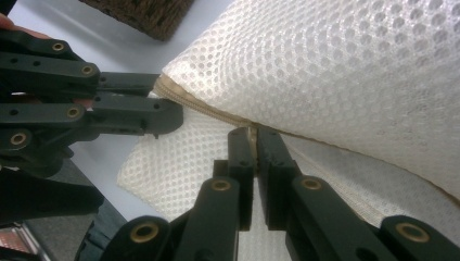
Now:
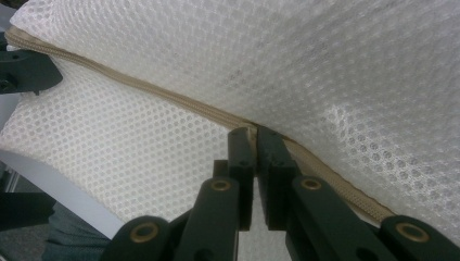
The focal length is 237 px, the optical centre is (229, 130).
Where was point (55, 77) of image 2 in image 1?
[178, 124]
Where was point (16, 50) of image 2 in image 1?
[158, 99]
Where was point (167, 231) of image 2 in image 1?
on the gripper
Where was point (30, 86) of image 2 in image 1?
[155, 131]
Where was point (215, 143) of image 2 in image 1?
hidden
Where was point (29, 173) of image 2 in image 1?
[94, 184]
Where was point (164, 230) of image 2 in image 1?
on the gripper
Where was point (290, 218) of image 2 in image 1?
on the gripper
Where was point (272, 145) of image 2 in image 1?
on the gripper
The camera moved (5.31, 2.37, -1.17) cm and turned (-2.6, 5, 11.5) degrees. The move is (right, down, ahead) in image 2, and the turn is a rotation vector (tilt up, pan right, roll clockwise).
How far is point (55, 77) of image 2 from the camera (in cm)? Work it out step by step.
Same point in image 1: (178, 124)
Lens distortion: small
With the camera's turn undone = (178, 124) rotated by (2.6, -5, -11.5) degrees = (155, 126)
Shift in x = 155 − 55 = 100 px
Pixels from centre = 155 − 229 = -74 px
Depth = (focal length × move right − pixels from centre × move ahead) / shift = (237 × 5.31 − (-74) × (-1.17)) / 100 = (1258.47 − 86.58) / 100 = 1171.89 / 100 = 11.7 cm
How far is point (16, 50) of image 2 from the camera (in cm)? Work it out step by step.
Same point in image 1: (158, 99)
Lens distortion: small
With the camera's turn undone = (158, 99) rotated by (2.6, -5, -11.5) degrees = (128, 104)
Shift in x = 128 − 16 = 112 px
Pixels from centre = 128 − 229 = -101 px
Depth = (focal length × move right − pixels from centre × move ahead) / shift = (237 × 5.31 − (-101) × (-1.17)) / 112 = (1258.47 − 118.17) / 112 = 1140.3 / 112 = 10.2 cm
